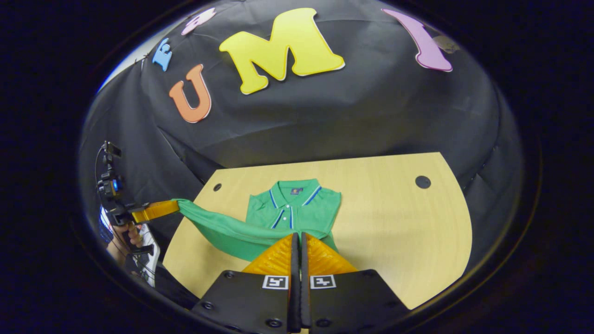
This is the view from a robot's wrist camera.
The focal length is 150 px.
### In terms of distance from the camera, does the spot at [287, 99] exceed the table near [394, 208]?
Yes.

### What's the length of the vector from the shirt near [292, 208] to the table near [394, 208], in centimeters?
29.2

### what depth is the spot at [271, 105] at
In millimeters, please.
447

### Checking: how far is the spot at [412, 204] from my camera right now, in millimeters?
310

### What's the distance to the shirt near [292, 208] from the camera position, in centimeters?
43.4

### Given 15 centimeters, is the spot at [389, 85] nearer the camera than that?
No.

